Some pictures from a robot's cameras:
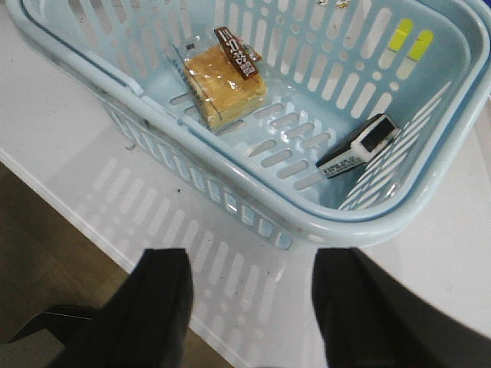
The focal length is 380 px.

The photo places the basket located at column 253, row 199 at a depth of eight inches.
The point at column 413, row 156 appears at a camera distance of nine inches.
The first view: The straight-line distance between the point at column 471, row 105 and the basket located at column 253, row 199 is six inches.
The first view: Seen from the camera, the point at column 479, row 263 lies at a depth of fifteen inches.
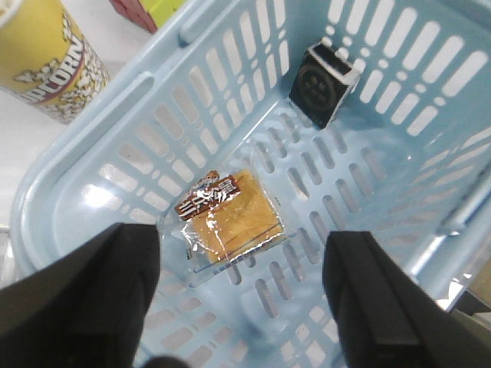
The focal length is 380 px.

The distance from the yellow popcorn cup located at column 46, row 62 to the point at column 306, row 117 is ten inches.
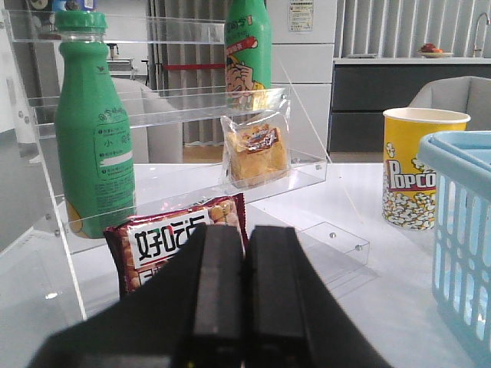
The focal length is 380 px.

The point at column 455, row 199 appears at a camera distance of fourteen inches.
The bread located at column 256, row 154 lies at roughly eighteen inches from the camera.
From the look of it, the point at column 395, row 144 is twenty-two inches from the camera.
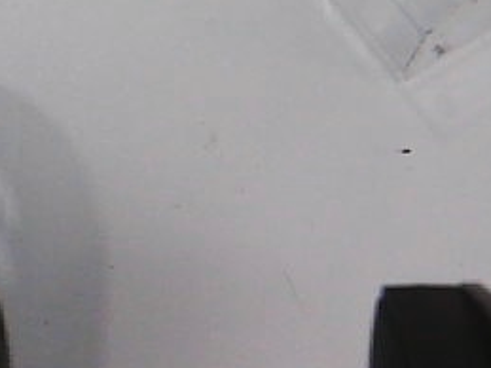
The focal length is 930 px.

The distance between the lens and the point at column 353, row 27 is fourteen inches.
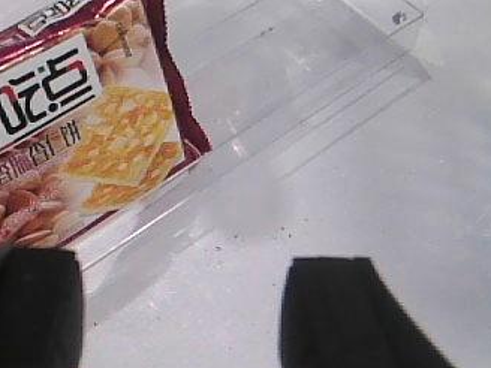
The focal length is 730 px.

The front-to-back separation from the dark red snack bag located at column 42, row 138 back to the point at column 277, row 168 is four inches.
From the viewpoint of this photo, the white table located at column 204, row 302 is fifteen inches away.
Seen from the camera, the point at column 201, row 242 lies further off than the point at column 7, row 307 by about twelve inches.
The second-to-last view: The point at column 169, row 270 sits thirteen inches from the camera.
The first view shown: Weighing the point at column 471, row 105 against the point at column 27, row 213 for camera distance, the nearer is the point at column 471, row 105.
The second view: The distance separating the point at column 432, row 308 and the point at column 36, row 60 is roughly fourteen inches.
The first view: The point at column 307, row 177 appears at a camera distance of sixteen inches.
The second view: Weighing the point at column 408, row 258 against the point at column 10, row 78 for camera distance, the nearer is the point at column 408, row 258.
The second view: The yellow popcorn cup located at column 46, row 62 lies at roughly thirteen inches from the camera.
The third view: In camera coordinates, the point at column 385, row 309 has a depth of sixteen inches.
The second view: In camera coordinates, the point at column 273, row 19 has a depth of thirteen inches.
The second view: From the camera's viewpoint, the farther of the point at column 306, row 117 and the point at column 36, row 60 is the point at column 306, row 117.
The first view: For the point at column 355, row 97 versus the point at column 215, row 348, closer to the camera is the point at column 215, row 348.
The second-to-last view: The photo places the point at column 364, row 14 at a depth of fourteen inches.
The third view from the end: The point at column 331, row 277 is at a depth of nineteen inches.
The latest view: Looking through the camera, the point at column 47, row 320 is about four inches away.
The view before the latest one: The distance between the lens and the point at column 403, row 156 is fourteen inches.
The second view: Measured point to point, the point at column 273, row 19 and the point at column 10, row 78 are nine inches apart.
